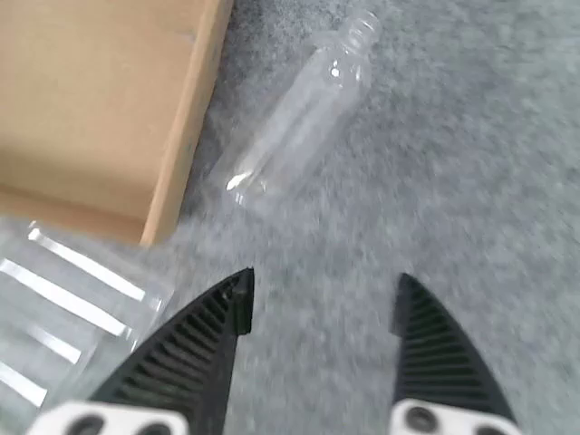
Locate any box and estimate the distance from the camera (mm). 109,101, 231 mm
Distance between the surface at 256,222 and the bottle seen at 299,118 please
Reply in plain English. 66 mm or so.
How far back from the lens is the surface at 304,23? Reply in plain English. Roughly 236 mm from the viewpoint.
